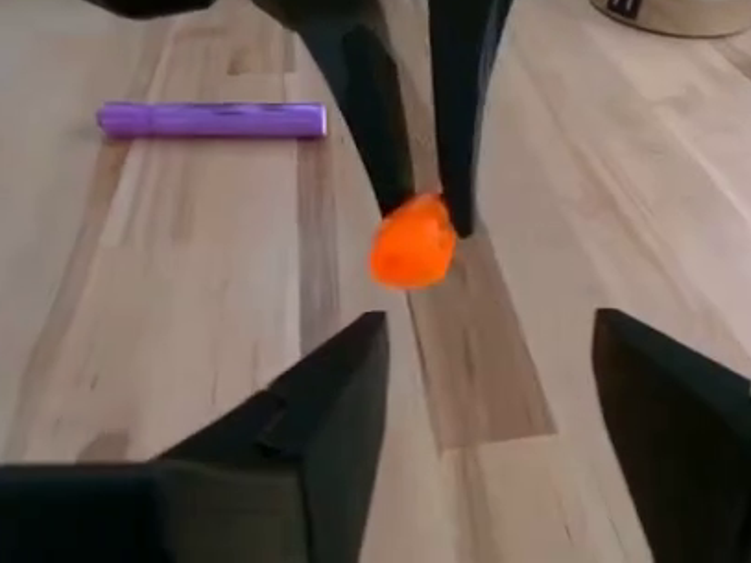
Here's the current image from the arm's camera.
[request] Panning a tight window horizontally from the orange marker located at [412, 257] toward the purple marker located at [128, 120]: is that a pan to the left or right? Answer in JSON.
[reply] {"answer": "left"}
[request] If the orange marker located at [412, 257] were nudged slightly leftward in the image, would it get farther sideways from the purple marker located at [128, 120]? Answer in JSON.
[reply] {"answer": "no"}
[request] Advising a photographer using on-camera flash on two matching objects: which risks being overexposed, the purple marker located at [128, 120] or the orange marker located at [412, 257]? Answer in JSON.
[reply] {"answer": "the orange marker"}
